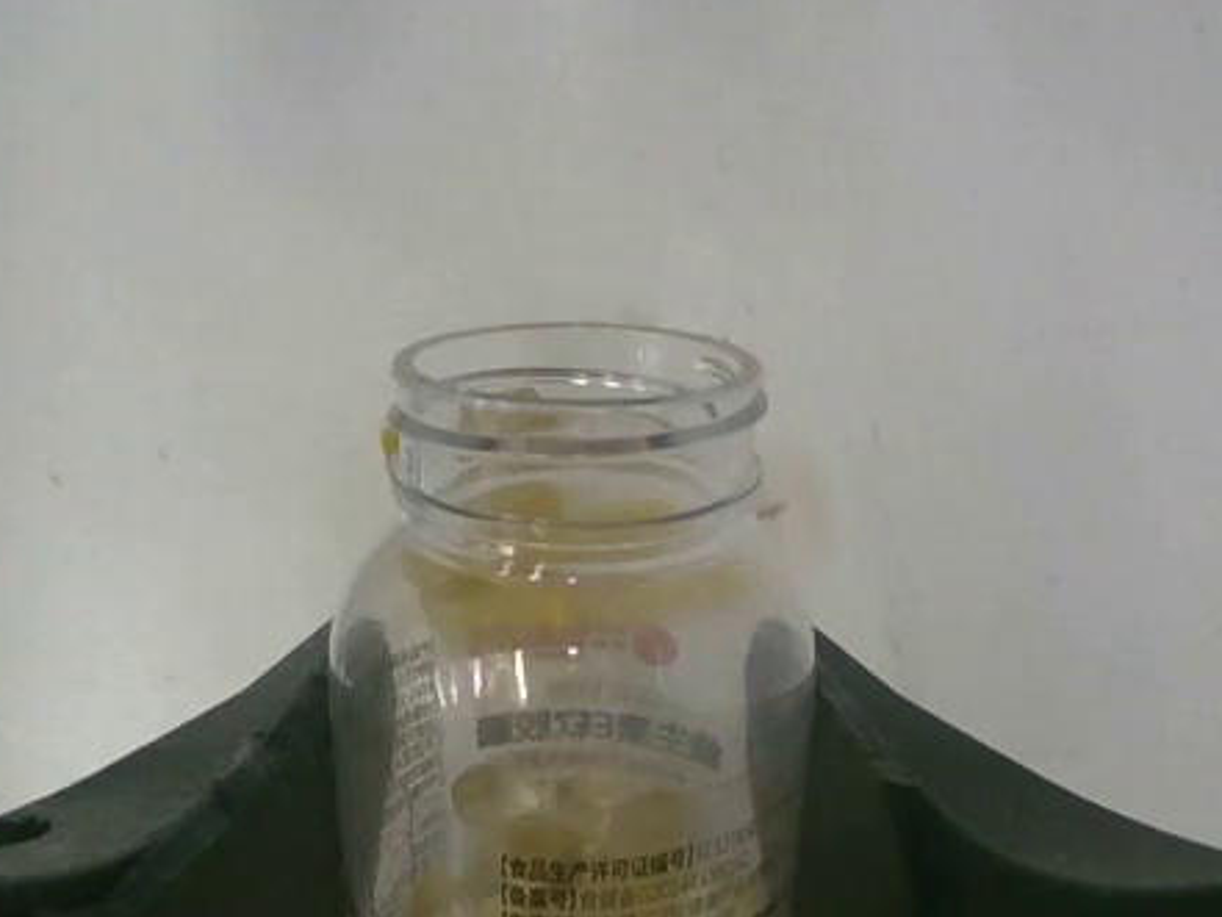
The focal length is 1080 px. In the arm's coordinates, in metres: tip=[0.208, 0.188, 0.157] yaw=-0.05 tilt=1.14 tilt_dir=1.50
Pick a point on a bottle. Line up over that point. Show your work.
Bottle: at (574, 638)
Where the gripper would land: (573, 634)
Gap right in the picture ≈ -0.002 m
Gap up in the picture ≈ -0.008 m
Picture right, in the arm's axes = (cos(yaw), sin(yaw)) = (cos(-0.05), sin(-0.05)) = (0.999, -0.050)
Picture up, in the arm's axes = (-sin(yaw), cos(yaw)) = (0.050, 0.999)
Move = gap right × picture right + gap up × picture up = -0.002 × (0.999, -0.050) + (-0.008) × (0.050, 0.999) = (-0.002, -0.008) m
Target = tip + move = (0.208, 0.188) + (-0.002, -0.008) = (0.206, 0.180) m
Distance to move = √((-0.002)² + (-0.008)²) = 0.008 m
Lined up to begin with (within 0.02 m)? 0.008 < 0.02, so yes
